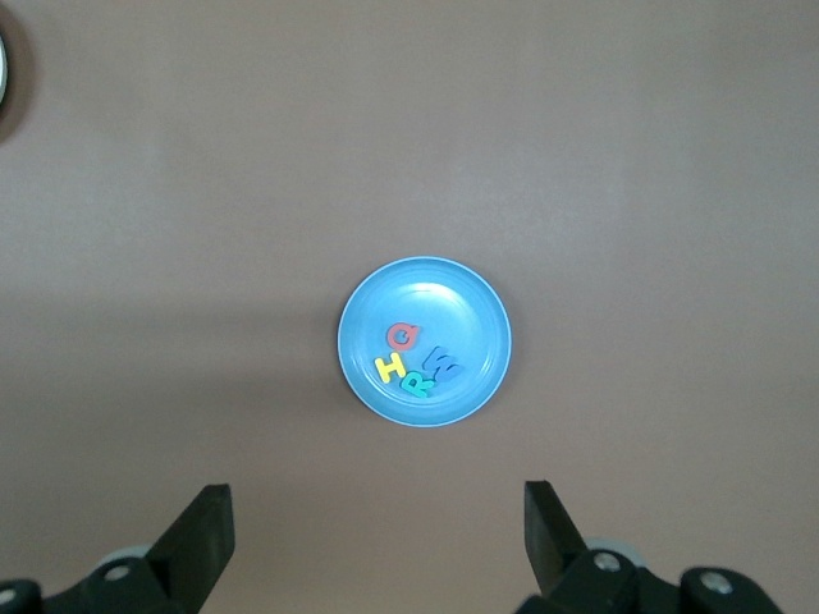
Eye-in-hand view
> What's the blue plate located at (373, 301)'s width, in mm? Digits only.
198
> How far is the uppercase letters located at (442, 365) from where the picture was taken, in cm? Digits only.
58.4
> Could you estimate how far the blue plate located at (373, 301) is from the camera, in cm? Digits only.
57.7
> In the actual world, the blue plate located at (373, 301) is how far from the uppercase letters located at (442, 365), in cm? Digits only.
11.1
